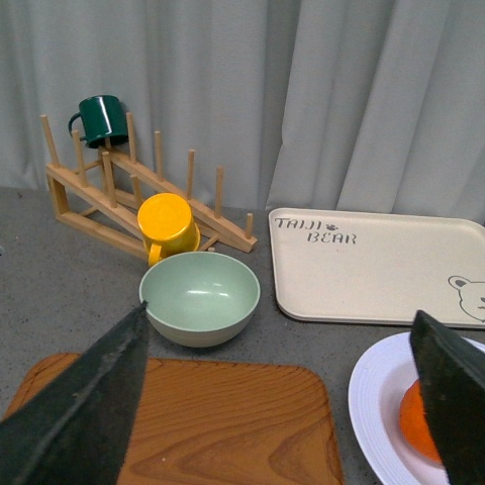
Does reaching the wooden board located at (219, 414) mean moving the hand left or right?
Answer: I'm going with left.
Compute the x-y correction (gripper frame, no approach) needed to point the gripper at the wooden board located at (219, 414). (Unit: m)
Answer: The gripper should go 0.027 metres left and 0.260 metres down.
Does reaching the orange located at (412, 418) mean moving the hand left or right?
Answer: I'm going with right.
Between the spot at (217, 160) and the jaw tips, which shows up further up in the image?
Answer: In the image, the spot at (217, 160) appears further up.
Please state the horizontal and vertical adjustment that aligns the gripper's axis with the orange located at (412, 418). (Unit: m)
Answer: In gripper coordinates, pointing the fingers straight at the orange located at (412, 418) calls for a shift of 0.144 metres right and 0.240 metres down.
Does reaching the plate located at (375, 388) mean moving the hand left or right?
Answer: I'm going with right.
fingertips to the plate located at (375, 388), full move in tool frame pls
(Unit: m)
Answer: The fingertips will meet the plate located at (375, 388) after a gripper-frame move of 0.126 metres right, 0.252 metres down and 0.197 metres forward.
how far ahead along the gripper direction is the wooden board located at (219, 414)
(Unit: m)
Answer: 0.173 metres more.
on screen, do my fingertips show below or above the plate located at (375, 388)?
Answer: In the picture, the fingertips are above the plate located at (375, 388).
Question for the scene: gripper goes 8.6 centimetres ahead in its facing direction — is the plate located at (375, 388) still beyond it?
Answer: Yep
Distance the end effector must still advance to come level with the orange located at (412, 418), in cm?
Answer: 15.2 centimetres in the pointing direction.
